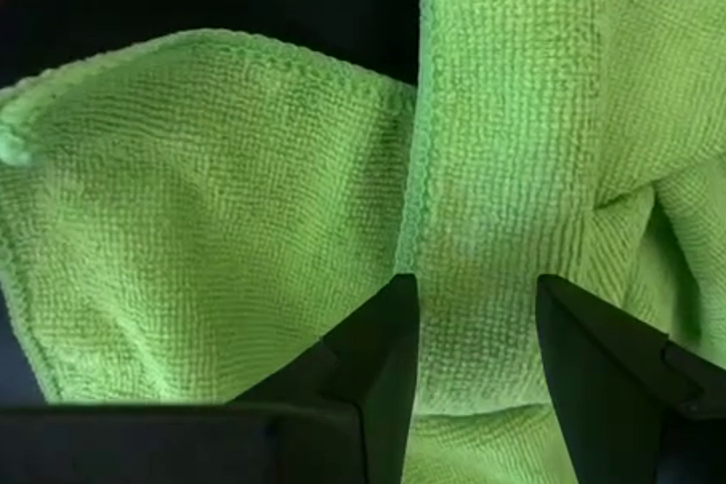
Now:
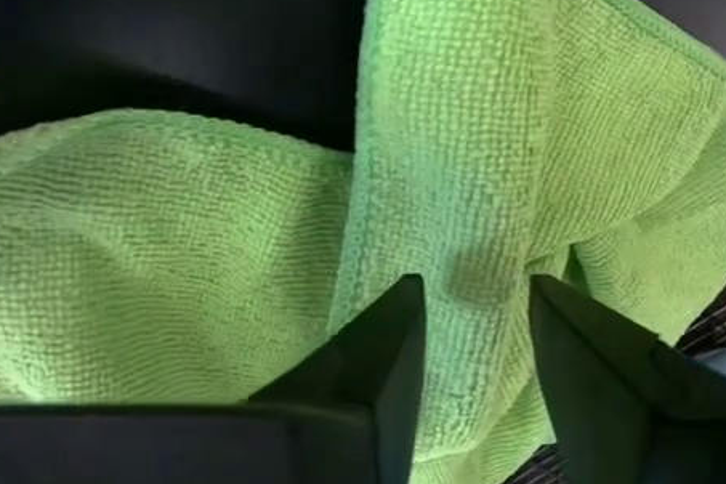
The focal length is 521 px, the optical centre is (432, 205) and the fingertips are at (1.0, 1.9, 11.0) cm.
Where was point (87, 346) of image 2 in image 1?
[175, 276]
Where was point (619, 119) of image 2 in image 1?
[695, 46]
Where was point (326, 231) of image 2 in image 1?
[396, 173]
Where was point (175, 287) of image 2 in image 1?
[255, 234]
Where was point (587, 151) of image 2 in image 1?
[662, 81]
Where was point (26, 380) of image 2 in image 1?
[122, 307]
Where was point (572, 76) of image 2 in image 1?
[639, 2]
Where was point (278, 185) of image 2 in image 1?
[349, 117]
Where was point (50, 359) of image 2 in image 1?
[142, 284]
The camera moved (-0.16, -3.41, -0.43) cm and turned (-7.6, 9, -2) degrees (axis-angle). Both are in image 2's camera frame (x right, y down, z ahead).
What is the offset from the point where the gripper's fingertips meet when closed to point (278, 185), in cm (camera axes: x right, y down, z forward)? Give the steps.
In image 1: (349, 117)
Lens distortion: small
Without the rotation = (349, 117) rotated by (7.6, -9, 2) degrees = (262, 34)
Disparity in y = 34 - 185 = -151 px
Pixels from centre = 34 - 205 = -171 px
Depth = (focal length · move down - pixels from centre · move ahead) / disparity = (521 · (-3.41) - (-171) · (-0.43)) / (-151) = (-1776.61 - 73.53) / (-151) = -1850.14 / (-151) = 12.3 cm
Right of the camera = (x - centre x) · depth / focal length = (278 - 432) · 12.3 / 521 = -3.6 cm
Down from the camera = (y - centre y) · depth / focal length = (185 - 205) · 12.3 / 521 = -0.5 cm
Offset = (right, down, depth) - fingertips = (-3.6, -0.5, 12.3) - (1.0, 1.9, 11.0) = (-4.6, -2.4, 1.3) cm
Between the fingers? no
